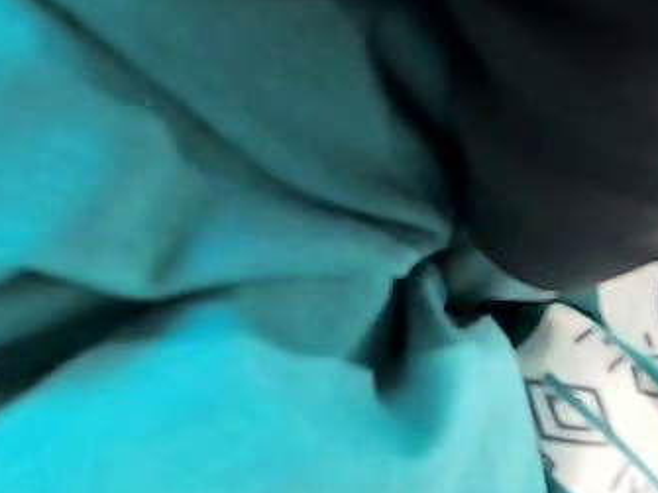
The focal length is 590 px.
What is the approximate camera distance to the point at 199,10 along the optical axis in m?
0.074

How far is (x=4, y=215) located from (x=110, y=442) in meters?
0.030

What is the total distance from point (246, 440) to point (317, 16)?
5.6 centimetres

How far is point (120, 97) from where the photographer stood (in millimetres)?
74

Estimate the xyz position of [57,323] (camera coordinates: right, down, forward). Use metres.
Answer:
(-0.036, 0.010, 0.083)

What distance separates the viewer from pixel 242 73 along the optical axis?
75 mm

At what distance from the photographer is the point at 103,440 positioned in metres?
0.077

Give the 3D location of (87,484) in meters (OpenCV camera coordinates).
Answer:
(-0.029, 0.028, 0.076)

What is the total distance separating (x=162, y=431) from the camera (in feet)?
0.258

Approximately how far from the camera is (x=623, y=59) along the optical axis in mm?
71

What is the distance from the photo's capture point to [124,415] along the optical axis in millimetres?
78

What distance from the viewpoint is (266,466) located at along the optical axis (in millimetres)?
81

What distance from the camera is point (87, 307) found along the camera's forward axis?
83 millimetres

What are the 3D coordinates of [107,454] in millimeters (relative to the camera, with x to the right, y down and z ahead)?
(-27, 25, 77)

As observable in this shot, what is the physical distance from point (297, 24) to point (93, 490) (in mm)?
62
